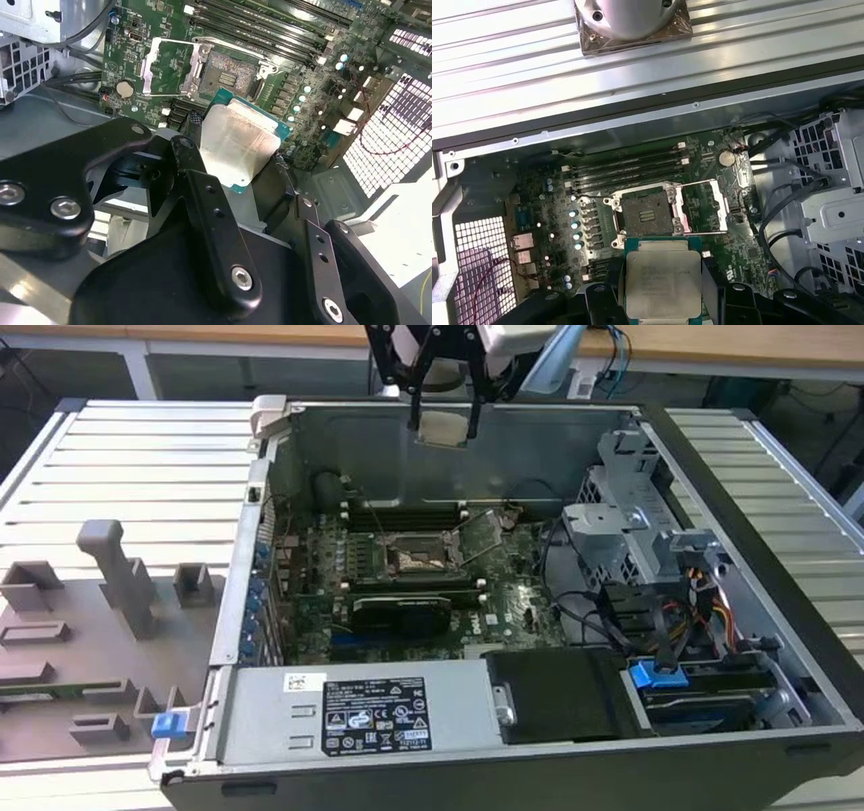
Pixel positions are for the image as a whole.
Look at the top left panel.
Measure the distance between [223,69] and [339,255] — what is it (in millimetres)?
249

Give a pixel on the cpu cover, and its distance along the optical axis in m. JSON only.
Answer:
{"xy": [169, 64], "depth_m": 0.307}

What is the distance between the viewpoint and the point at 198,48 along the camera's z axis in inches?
11.37

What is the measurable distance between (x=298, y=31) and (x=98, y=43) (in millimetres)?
223

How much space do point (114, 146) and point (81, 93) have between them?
0.987 feet

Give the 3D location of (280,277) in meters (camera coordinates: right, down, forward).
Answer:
(0.019, 0.033, 0.076)

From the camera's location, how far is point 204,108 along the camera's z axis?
335 millimetres

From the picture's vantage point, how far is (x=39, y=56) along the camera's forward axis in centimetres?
29.0

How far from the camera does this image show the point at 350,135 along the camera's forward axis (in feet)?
1.07

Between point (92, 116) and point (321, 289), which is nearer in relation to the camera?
point (321, 289)

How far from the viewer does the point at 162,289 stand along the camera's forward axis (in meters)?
0.06

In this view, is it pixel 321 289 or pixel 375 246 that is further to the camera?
pixel 375 246

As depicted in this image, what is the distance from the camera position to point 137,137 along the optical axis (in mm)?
99

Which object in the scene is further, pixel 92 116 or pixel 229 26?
pixel 92 116

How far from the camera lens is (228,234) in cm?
7.2

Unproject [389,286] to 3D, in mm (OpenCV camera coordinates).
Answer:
(58, 41, 87)

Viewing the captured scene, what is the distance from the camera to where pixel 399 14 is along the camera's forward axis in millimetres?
218

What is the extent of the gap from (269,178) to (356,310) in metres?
0.07
